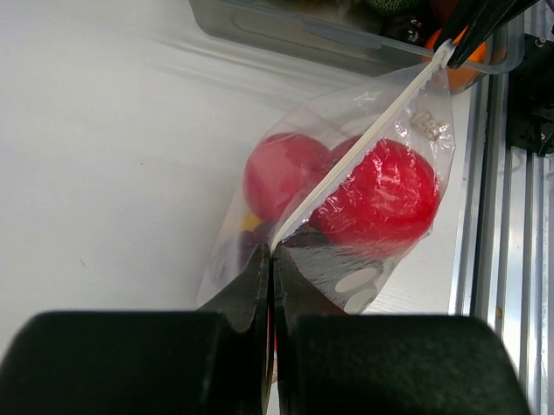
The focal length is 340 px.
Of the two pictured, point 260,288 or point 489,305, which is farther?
point 489,305

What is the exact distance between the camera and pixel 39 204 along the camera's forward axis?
370 mm

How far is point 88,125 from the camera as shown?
40.6 centimetres

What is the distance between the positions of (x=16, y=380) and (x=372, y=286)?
0.712 ft

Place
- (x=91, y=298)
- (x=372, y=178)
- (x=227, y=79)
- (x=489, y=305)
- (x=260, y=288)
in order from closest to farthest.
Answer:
(x=260, y=288) < (x=372, y=178) < (x=91, y=298) < (x=489, y=305) < (x=227, y=79)

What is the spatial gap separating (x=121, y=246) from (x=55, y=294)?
0.252ft

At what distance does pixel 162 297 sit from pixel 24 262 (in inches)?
5.76

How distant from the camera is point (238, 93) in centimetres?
44.0

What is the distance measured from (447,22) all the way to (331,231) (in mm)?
145

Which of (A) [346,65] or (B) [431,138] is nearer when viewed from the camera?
(B) [431,138]

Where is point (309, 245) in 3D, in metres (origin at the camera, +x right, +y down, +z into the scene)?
(0.020, 0.024, 0.209)

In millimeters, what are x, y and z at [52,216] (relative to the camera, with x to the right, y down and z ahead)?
(-242, 10, 366)

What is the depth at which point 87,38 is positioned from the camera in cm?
44.7

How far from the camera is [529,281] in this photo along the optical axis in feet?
1.281

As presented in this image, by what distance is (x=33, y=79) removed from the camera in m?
0.419

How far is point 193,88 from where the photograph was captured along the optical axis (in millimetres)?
436

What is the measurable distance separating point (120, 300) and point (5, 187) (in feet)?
0.603

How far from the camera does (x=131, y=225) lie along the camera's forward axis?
371 mm

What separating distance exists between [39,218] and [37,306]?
92mm

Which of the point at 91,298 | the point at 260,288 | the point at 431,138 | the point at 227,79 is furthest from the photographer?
the point at 227,79

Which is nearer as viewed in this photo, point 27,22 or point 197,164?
point 197,164

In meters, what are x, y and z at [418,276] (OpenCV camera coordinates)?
(0.160, 0.078, 0.381)

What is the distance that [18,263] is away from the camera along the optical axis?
0.347m
